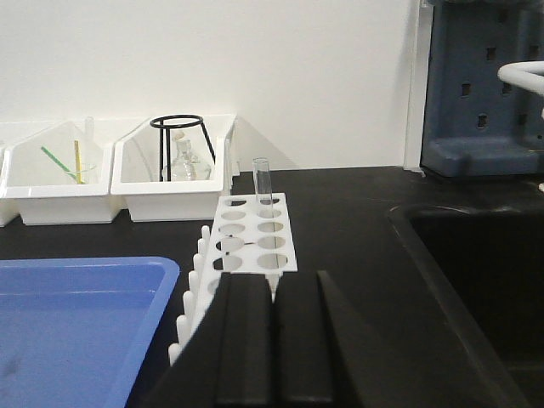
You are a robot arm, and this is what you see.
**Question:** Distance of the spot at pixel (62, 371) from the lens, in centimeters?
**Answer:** 34.8 centimeters

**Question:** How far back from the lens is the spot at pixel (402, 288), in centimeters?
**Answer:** 43.4 centimeters

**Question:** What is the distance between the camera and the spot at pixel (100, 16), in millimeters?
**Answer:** 705 millimeters

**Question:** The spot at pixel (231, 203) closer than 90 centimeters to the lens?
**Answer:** yes

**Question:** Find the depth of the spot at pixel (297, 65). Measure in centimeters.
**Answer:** 73.0 centimeters

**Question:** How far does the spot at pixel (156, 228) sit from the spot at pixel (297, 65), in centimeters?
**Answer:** 36.9 centimeters

